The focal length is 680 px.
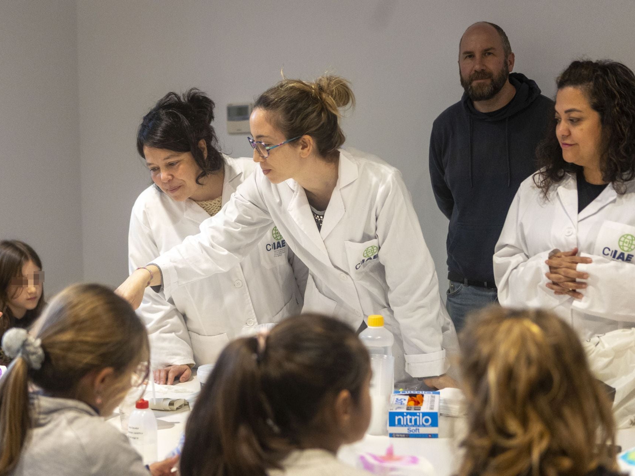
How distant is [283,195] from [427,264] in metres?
0.54

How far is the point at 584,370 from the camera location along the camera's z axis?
3.31ft

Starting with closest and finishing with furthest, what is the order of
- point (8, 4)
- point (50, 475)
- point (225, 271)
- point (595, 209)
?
point (50, 475)
point (595, 209)
point (225, 271)
point (8, 4)

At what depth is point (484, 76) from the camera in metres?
2.59

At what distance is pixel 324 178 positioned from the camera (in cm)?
221

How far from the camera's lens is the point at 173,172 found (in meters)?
2.38

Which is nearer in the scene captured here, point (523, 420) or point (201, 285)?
point (523, 420)

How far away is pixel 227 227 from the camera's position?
233cm

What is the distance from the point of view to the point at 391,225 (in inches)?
82.7

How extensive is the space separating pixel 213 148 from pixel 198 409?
1.47 m

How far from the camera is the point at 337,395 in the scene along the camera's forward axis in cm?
112

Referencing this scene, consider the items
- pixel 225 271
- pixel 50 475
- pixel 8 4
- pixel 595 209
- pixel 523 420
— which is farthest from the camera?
pixel 8 4

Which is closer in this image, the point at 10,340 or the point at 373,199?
the point at 10,340

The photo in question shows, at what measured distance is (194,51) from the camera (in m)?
3.37

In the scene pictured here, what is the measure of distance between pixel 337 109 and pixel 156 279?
2.65ft

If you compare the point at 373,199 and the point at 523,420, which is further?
the point at 373,199

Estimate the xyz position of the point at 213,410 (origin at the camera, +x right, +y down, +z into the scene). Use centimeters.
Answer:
(-17, 28, 111)

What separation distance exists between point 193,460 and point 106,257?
108 inches

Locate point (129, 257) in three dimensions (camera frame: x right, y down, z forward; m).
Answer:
(-0.71, 0.07, 2.55)

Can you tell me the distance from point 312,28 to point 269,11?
0.80ft

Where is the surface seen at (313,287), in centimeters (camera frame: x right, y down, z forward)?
(-1, 17, 232)

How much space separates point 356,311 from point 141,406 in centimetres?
82

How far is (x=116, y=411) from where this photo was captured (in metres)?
1.90
